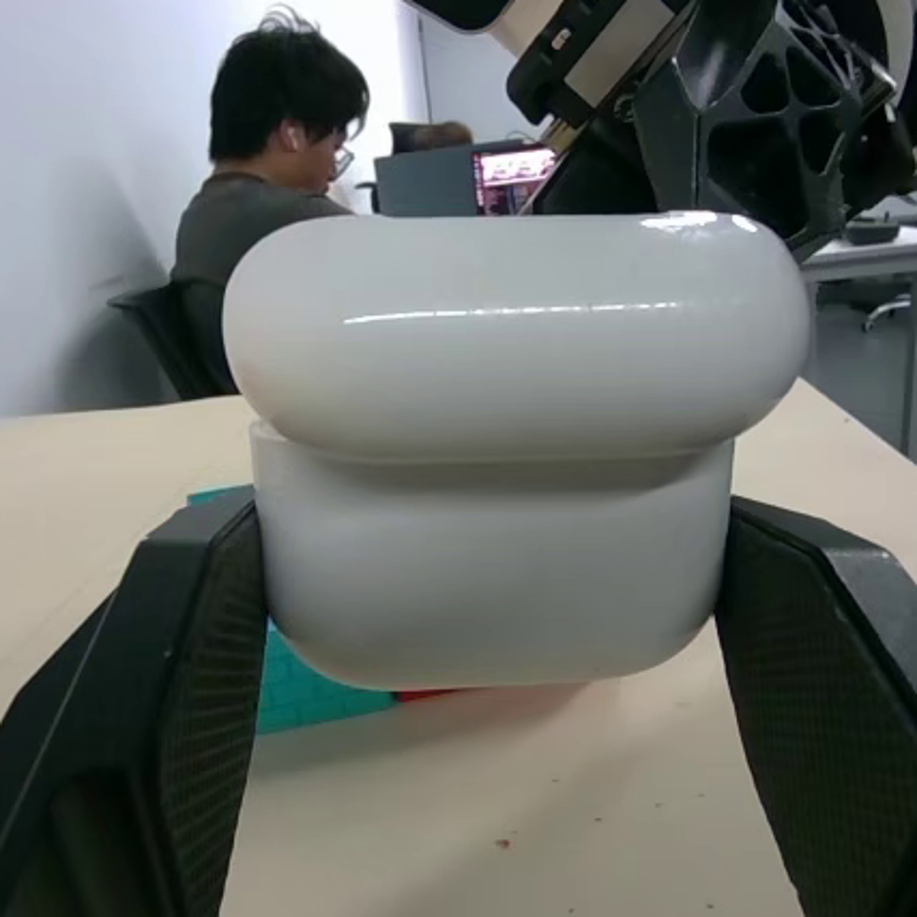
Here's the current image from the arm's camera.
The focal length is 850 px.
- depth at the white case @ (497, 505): 84 millimetres.
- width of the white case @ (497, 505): 50 millimetres.
